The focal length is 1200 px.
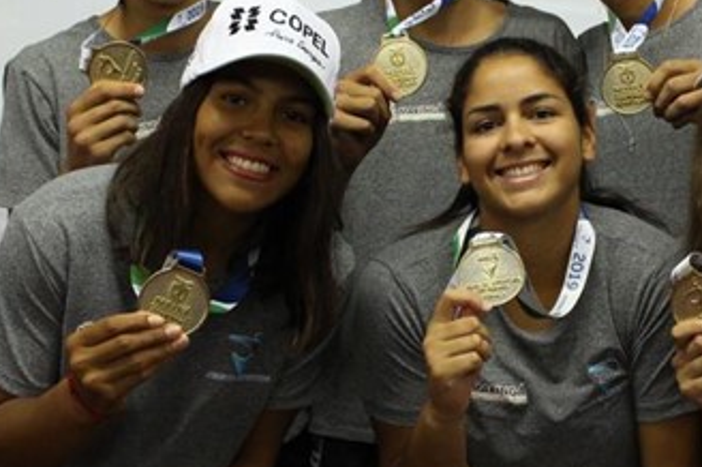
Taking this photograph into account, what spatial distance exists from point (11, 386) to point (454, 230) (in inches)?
30.9

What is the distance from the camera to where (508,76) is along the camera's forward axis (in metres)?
2.08

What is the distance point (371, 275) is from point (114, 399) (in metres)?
0.50

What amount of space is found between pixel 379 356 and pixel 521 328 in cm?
26

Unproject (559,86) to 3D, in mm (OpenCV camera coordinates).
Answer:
(365, -257, 2078)

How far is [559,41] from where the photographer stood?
96.0 inches

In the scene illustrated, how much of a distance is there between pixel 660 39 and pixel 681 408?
30.3 inches

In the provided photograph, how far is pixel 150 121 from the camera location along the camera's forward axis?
7.73ft

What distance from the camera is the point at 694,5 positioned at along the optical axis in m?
2.36

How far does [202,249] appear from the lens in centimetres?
206

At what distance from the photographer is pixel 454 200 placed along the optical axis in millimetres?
2313

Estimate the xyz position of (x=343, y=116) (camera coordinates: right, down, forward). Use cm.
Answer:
(-1, -21, 216)

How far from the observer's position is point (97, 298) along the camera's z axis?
1.99m

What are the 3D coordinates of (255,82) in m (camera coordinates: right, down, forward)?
(-0.15, -0.25, 2.00)

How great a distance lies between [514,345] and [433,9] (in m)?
0.76

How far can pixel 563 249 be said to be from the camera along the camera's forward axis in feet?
6.82

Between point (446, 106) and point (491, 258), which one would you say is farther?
point (446, 106)

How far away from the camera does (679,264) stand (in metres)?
1.91

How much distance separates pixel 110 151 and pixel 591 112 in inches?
34.1

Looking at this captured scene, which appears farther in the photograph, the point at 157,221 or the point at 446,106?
the point at 446,106
